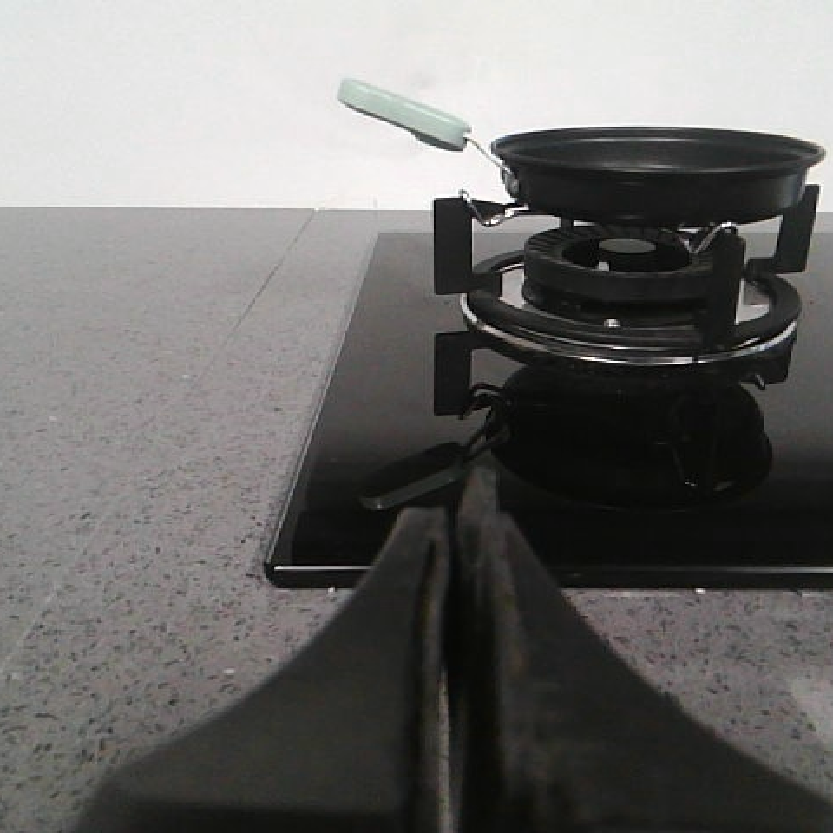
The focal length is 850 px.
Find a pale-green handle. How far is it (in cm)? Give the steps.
Pixel: (405, 111)
Opposite edges: (339, 91), (472, 141)
Size in the image = √((472 - 339)² + (141 - 91)²) = 142 px
Physical size ≈ 6.6 cm
Distance = focal length · physical size / size in the image = 850 · 6.6 / 142 = 39.5 cm
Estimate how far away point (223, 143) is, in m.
0.70
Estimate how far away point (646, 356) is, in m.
0.38
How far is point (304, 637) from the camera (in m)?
0.23
